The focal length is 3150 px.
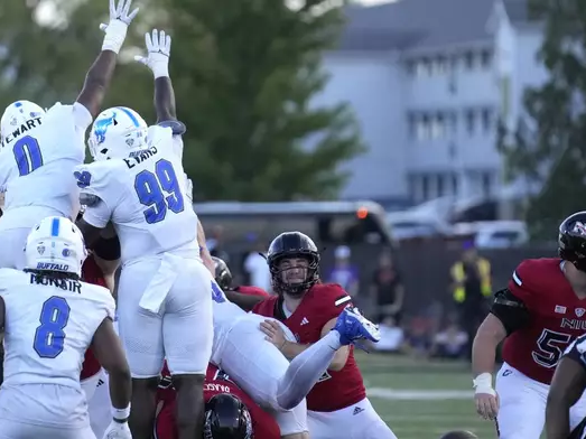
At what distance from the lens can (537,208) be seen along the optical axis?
47.4 m

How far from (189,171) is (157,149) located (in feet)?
180

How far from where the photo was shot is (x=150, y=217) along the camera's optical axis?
15713 mm

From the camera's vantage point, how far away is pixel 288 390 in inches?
607

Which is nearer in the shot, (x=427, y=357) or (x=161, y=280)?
(x=161, y=280)

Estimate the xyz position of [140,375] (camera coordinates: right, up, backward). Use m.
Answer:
(-0.75, -0.77, -15.53)

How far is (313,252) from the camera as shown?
16423 millimetres

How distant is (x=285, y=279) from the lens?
53.7ft

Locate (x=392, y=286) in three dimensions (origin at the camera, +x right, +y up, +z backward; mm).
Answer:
(1375, -919, -43388)

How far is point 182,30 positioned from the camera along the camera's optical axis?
2839 inches

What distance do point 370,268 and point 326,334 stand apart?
32.0 meters

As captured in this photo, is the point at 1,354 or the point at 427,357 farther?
the point at 427,357

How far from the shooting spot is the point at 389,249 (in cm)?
4676

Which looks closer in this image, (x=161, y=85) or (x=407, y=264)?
(x=161, y=85)

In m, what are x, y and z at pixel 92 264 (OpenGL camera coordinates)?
(-1.10, -0.25, -17.30)

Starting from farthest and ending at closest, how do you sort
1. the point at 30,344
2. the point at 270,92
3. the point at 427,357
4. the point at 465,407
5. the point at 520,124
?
the point at 270,92, the point at 520,124, the point at 427,357, the point at 465,407, the point at 30,344

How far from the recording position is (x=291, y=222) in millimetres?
53127

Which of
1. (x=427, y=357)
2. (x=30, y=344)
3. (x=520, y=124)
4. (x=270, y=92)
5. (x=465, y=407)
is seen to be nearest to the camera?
(x=30, y=344)

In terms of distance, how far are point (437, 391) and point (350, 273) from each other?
13510mm

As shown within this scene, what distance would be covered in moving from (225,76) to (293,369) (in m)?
56.3

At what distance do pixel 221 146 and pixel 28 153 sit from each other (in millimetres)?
55673

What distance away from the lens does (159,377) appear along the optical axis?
1574 centimetres

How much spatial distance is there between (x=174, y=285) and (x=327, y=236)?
123 feet
